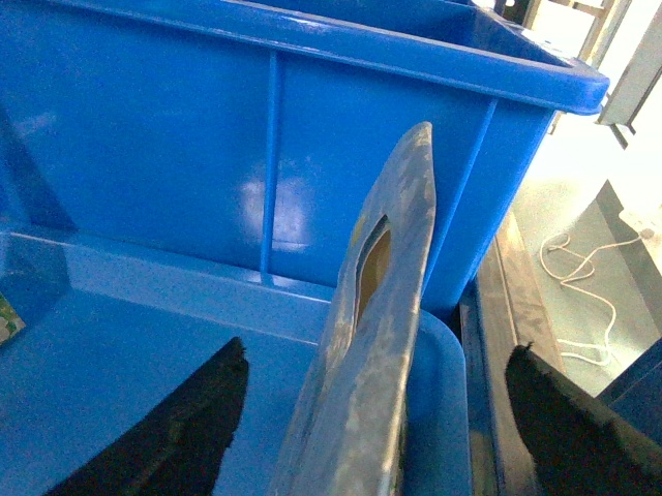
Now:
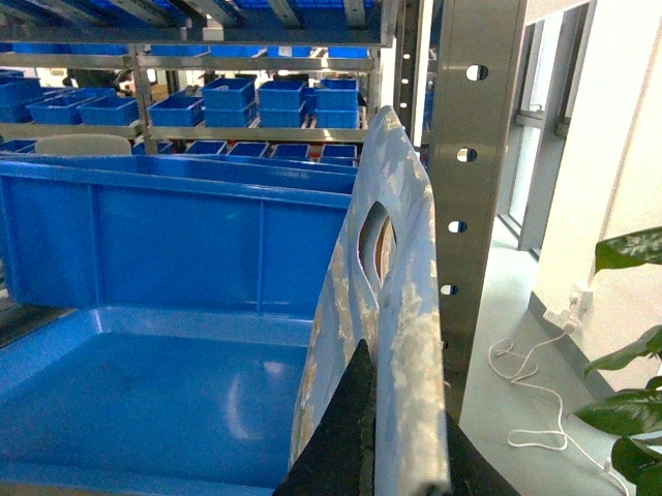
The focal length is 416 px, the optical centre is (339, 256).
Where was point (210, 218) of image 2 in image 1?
[157, 73]
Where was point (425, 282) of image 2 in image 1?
moved
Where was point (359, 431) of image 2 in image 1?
on the gripper
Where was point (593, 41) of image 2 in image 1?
out of view
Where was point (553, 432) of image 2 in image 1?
[597, 347]
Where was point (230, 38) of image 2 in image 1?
out of view
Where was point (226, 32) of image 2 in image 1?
out of view
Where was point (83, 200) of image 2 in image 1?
out of view
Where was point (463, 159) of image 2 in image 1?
out of view
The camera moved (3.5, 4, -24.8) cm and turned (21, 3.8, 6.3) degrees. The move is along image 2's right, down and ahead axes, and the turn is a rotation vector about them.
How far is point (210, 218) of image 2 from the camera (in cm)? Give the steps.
Same point in image 1: (157, 73)
Lens distortion: small
With the camera's turn undone = (157, 73) rotated by (-21, -3.8, -6.3) degrees = (129, 254)
Parallax in x = 129 − 210 = -81 px
Pixels from centre = 129 − 339 = -210 px
Depth = (focal length × move right − pixels from centre × move ahead) / parallax = (416 × 3.5 − (-210) × (-24.8)) / (-81) = (1456 − 5208) / (-81) = -3752 / (-81) = 46.3 cm
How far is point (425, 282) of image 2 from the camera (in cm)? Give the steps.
Same point in image 1: it moved, so can't triangulate
Depth by eye ≈ 7.1 cm
